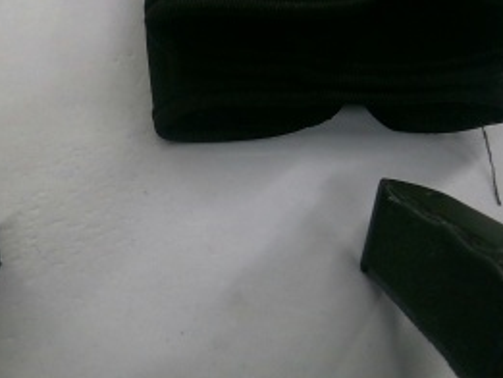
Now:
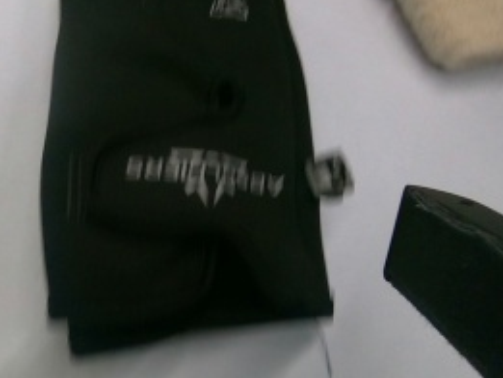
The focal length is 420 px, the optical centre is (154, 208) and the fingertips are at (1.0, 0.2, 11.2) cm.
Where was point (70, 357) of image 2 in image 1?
[158, 140]
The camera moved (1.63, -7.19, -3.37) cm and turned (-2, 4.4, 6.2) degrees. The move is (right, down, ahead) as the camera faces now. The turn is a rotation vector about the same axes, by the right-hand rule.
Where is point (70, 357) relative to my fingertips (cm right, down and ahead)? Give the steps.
Match in image 1: (158, 140)
Lens distortion: small
Corrected for the turn = (158, 140) rotated by (2, -4.4, -6.2) degrees = (117, 126)
Shift in y = 126 − 357 = -231 px
Pixels from centre = 126 − 208 = -82 px
Depth = (focal length × move down − pixels from centre × move ahead) ÷ shift = (420 × (-7.19) − (-82) × (-3.37)) ÷ (-231) = (-3019.8 − 276.34) ÷ (-231) = -3296.14 ÷ (-231) = 14.3 cm
Right of the camera = (x − centre x) × depth ÷ focal length = (70 − 154) × 14.3 ÷ 420 = -2.9 cm
Down from the camera = (y − centre y) × depth ÷ focal length = (357 − 208) × 14.3 ÷ 420 = 5.1 cm
Offset = (right, down, depth) − fingertips = (-2.9, 5.1, 14.3) − (1.0, 0.2, 11.2) = (-3.9, 4.9, 3.1) cm
Between the fingers? no
